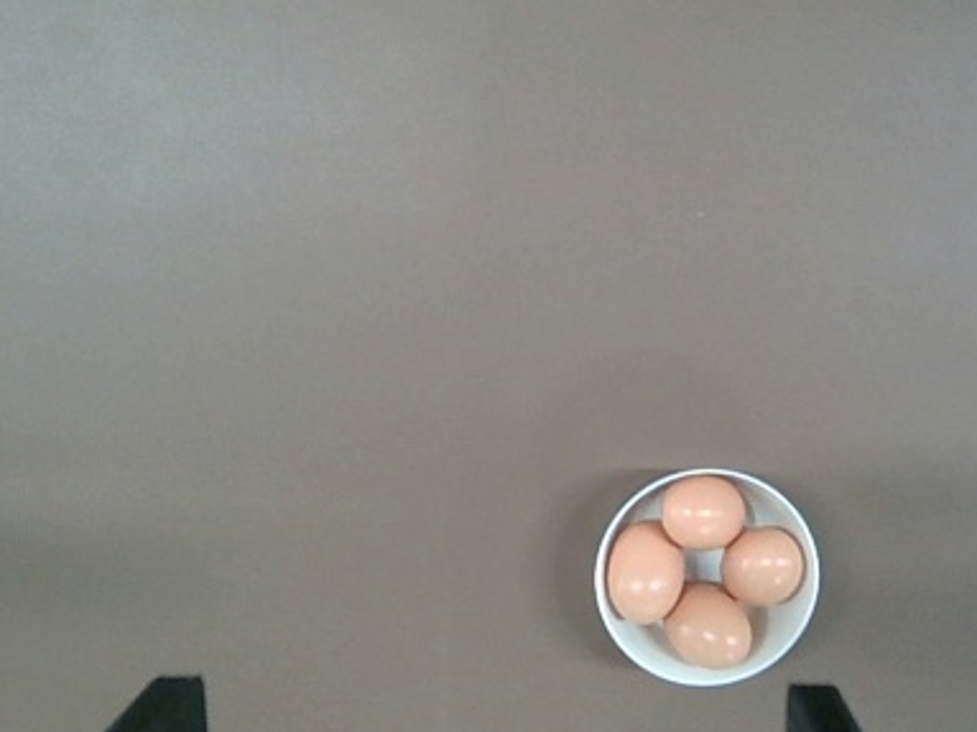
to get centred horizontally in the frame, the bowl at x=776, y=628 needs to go left.
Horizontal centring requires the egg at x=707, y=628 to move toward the left.
